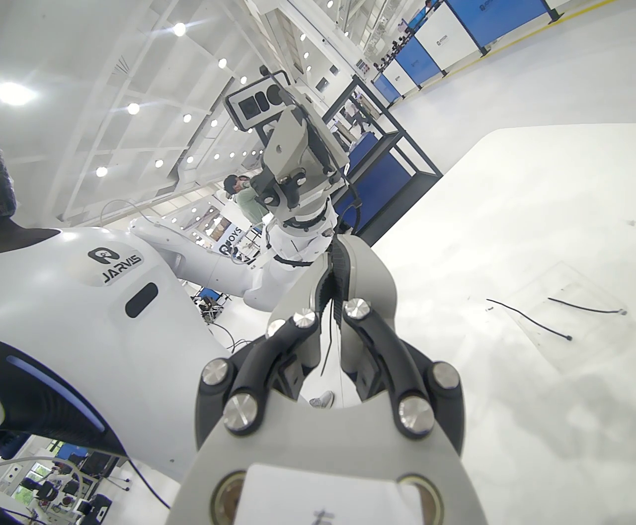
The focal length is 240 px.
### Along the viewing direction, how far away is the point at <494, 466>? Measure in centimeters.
23.3 centimeters

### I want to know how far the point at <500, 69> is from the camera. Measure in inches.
97.4 inches

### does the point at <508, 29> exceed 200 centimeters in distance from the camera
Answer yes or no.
Yes

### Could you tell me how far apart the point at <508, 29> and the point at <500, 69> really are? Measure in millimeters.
818 millimeters

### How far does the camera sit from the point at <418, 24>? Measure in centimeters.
370.7 centimeters

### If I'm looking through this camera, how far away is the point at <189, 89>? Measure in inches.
176.0 inches

